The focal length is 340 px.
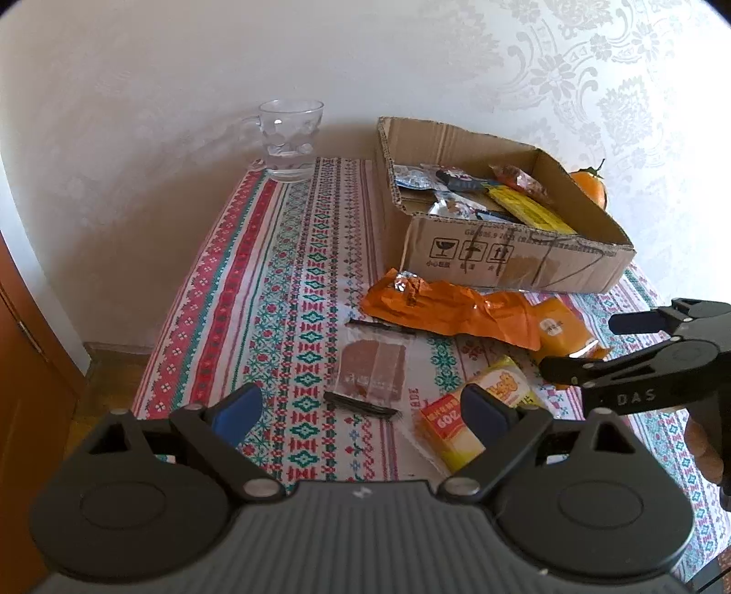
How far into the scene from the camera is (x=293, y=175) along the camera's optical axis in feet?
1.289

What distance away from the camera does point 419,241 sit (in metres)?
0.242

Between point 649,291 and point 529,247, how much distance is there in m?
0.262

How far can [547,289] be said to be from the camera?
284mm

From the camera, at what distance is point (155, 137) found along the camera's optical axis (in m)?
0.390

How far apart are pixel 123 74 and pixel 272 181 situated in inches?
11.95

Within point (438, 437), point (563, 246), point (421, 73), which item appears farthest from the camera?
point (421, 73)

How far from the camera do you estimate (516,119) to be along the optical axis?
409 mm

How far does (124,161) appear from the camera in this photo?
0.404m

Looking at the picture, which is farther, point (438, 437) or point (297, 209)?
point (297, 209)

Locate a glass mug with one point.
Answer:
(290, 142)

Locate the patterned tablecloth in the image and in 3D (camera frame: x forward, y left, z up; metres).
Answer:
(256, 293), at (0.256, 0.082, 0.010)

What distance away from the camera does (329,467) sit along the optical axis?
169mm

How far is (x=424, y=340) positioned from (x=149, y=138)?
478 mm

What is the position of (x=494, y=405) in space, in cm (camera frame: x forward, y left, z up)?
(10.3, -4.4, -3.3)

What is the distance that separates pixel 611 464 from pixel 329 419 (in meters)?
0.159

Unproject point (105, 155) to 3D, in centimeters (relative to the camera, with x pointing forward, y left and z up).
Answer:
(38.9, 41.0, 24.2)

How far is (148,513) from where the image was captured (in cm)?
4.6

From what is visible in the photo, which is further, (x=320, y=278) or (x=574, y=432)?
(x=320, y=278)
